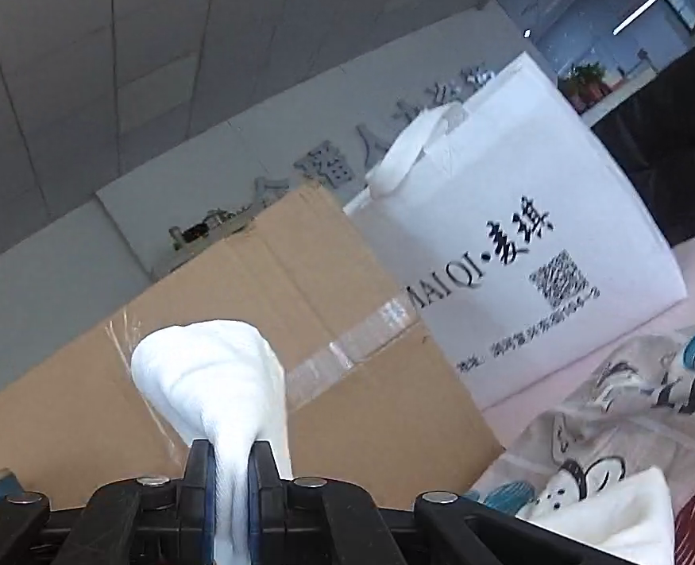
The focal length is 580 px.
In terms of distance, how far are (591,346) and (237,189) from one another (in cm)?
392.8

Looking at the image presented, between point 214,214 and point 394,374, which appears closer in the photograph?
point 394,374

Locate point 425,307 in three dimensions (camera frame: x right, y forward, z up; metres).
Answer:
(0.078, 0.588, -0.024)

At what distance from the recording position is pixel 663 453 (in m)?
0.270

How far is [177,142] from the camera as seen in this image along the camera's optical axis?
419.0cm

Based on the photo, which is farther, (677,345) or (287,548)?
(677,345)

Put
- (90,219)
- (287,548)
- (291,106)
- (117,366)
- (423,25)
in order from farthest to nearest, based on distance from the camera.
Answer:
(423,25)
(291,106)
(90,219)
(117,366)
(287,548)

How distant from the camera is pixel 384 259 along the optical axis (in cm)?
56.3

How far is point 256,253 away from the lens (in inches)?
18.28

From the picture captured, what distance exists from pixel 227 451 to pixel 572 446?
0.286 meters

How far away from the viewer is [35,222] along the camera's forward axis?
3693 millimetres

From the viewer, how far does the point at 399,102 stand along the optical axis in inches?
194.90

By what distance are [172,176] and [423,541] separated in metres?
4.318

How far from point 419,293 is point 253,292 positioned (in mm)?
187

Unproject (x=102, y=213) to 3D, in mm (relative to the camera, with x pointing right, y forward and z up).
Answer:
(-1733, 3992, 513)

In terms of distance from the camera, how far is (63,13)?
2192 millimetres

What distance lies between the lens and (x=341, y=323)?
45.9 cm
